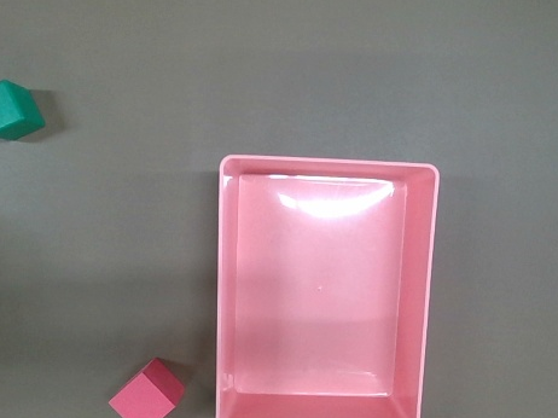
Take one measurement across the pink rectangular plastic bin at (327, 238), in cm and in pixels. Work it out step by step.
Physical size ≈ 24.5 cm
Edge pixels: (219, 294), (427, 302)
Apparent size = √((427 - 219)² + (302 - 294)²) = 208 px
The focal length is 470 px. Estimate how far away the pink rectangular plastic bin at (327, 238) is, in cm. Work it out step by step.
Distance = focal length · physical size / apparent size = 470 · 24.5 / 208 = 55.4 cm
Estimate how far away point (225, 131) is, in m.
0.592
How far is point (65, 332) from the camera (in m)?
0.624
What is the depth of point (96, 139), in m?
0.590
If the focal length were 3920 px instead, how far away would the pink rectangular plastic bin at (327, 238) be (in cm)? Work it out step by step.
Distance = focal length · physical size / apparent size = 3920 · 24.5 / 208 = 461.7 cm
